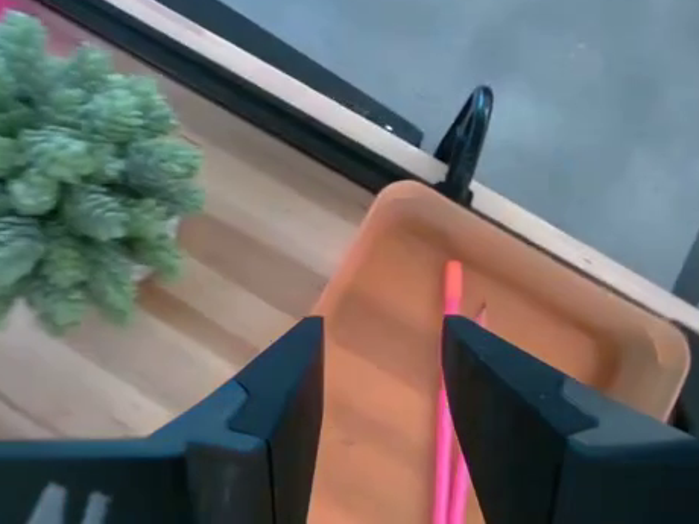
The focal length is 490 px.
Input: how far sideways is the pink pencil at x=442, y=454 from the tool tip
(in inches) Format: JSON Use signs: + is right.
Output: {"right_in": 2.0}
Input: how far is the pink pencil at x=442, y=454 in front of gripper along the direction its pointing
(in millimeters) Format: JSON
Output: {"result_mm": 141}
